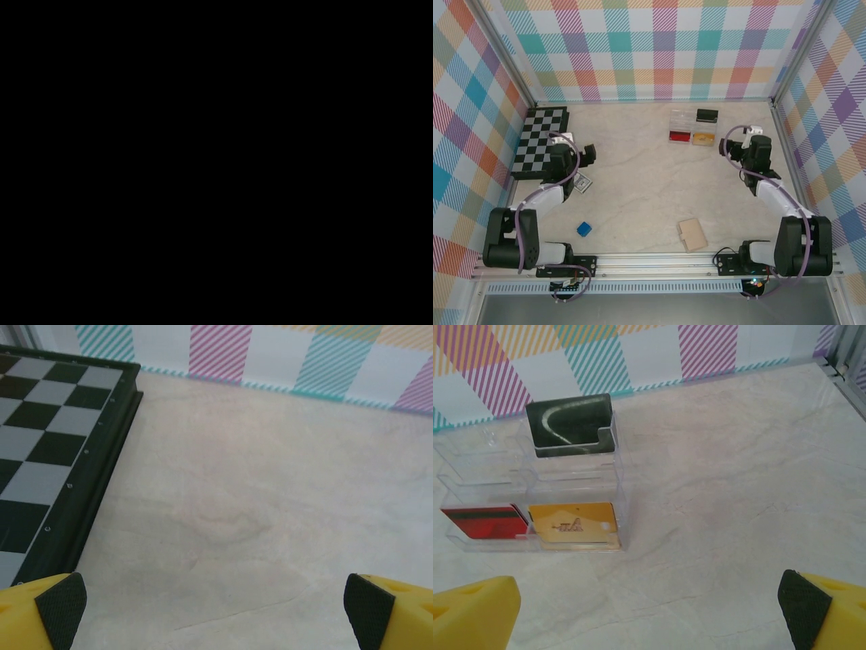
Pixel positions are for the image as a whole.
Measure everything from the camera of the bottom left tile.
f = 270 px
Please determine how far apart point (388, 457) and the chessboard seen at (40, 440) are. about 401 mm
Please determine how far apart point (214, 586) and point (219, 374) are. about 335 mm
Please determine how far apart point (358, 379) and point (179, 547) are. about 383 mm
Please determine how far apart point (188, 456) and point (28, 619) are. about 249 mm
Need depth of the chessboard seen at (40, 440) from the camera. about 240 mm
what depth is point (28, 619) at about 66 mm
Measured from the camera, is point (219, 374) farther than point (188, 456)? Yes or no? yes
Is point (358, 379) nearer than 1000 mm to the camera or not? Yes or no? yes
